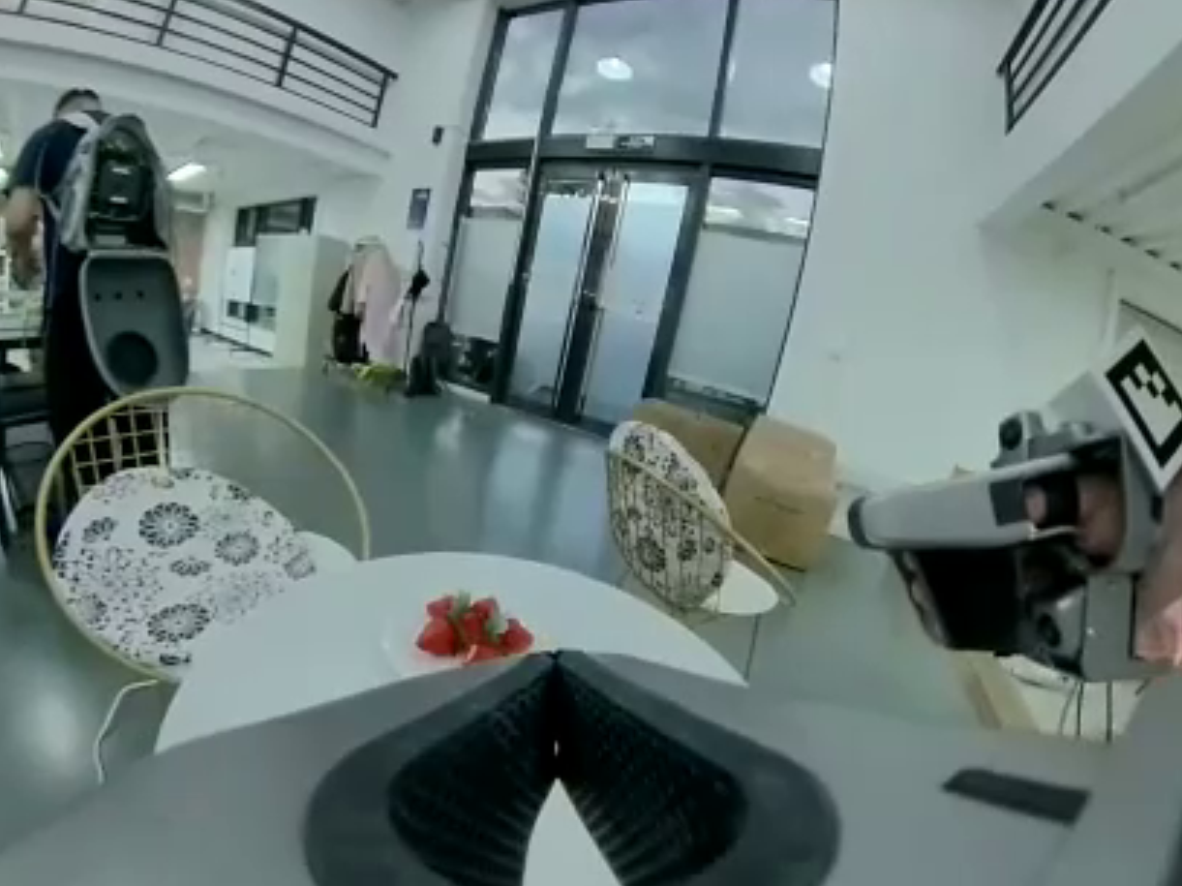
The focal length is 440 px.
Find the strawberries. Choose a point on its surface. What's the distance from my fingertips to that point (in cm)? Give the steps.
Where the fingertips would meet: at (577, 642), depth: about 11.0 cm
Strawberries: at (474, 634), depth: about 36.7 cm
Ahead = object depth - fingertip depth = 36.7 - 11.0 = 25.7 cm
Right of the fingertips: about -7.2 cm
Down from the fingertips: about 11.9 cm
Total distance = sqrt(ahead^2 + right^2 + down^2) = sqrt(25.7^2 + (-7.2)^2 + 11.9^2) = 29.2 cm
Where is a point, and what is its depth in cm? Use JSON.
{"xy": [547, 675], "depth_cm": 9.8}
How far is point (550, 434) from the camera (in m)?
4.041
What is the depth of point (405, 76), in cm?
418.9
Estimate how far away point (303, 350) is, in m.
4.692
